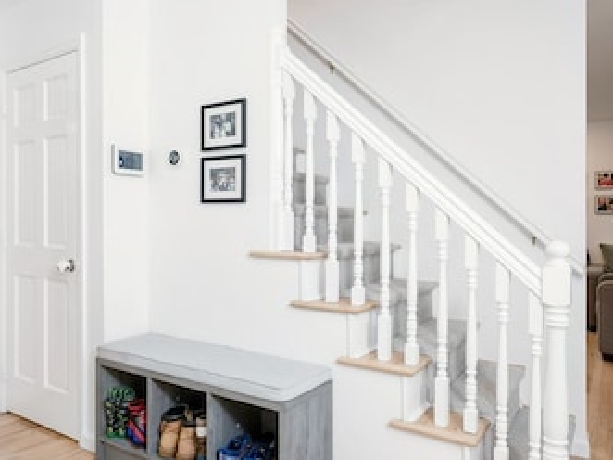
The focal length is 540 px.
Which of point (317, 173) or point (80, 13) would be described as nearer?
point (80, 13)

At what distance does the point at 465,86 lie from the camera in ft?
9.83

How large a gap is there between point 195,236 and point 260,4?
43.7 inches

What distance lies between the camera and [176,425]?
2267 millimetres

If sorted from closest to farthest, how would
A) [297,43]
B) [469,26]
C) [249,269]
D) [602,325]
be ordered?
[249,269] < [469,26] < [297,43] < [602,325]

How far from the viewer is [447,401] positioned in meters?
1.92

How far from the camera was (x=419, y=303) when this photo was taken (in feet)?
8.93

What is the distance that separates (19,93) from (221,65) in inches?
51.2

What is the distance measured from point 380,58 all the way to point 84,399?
8.23 ft

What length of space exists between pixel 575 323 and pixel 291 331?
1409mm

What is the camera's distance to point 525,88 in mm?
2817

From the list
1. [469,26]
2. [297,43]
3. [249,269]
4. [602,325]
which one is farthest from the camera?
[602,325]

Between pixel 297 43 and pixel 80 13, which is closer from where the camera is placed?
pixel 80 13

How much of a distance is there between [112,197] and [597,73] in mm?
4205

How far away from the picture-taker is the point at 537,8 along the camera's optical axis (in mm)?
2816

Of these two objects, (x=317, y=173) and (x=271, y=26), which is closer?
(x=271, y=26)

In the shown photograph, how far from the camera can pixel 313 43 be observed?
3.26 meters

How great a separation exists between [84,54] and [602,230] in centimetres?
658

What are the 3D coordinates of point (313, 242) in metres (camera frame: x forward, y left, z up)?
(2.34, -0.03, -0.06)

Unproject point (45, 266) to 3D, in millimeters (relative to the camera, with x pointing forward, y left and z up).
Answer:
(2906, 1423, -200)

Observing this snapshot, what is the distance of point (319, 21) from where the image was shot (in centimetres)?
355

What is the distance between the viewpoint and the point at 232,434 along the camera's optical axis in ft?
7.29

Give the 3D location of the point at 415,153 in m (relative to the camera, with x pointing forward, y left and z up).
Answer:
(3.11, -0.61, 0.43)
